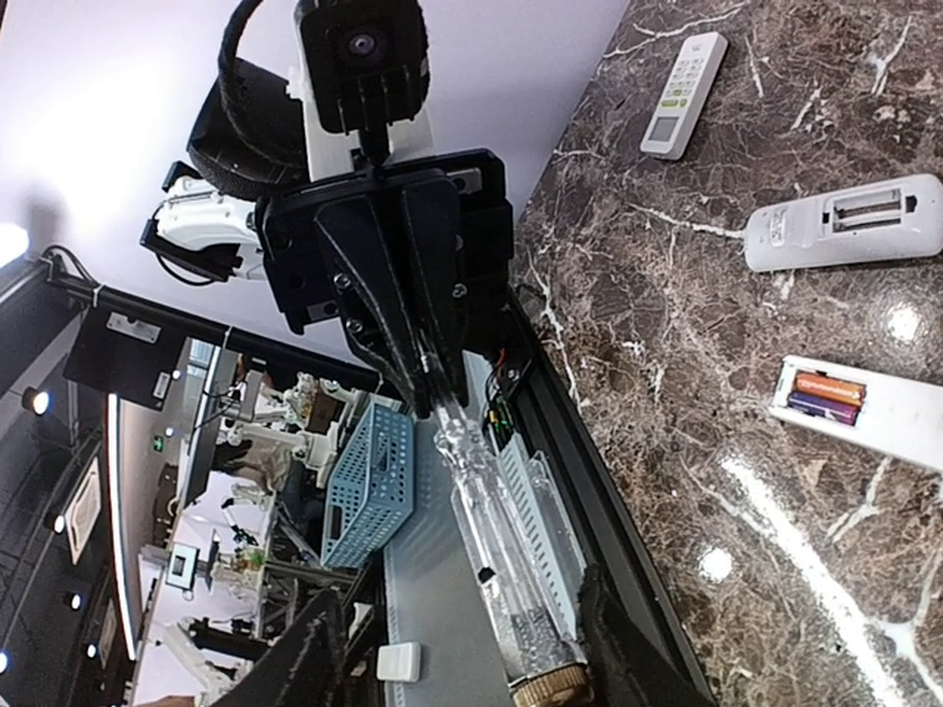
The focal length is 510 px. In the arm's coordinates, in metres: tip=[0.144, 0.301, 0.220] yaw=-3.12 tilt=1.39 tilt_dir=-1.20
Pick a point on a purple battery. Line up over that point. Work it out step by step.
Purple battery: at (814, 405)
Going straight down, the gripper lands at: (859, 602)
Offset right in the image ≈ 0.020 m, ignoring height (the point only appears left of the landing spot because of the viewpoint)
Offset up in the image ≈ 0.100 m
Image right, in the arm's axes = (cos(yaw), sin(yaw)) = (cos(-3.12), sin(-3.12)) = (-1.000, -0.022)
Image up, in the arm's axes = (-sin(yaw), cos(yaw)) = (0.022, -1.000)
Move = offset right × image right + offset up × image up = 0.020 × (-1.000, -0.022) + 0.100 × (0.022, -1.000) = (-0.018, -0.100) m
Goal = tip + move = (0.144, 0.301) + (-0.018, -0.100) = (0.126, 0.201) m
Distance to move = √((-0.018)² + (-0.100)²) = 0.102 m
Already lined up (within 0.02 m)? 0.102 ≥ 0.02, so no
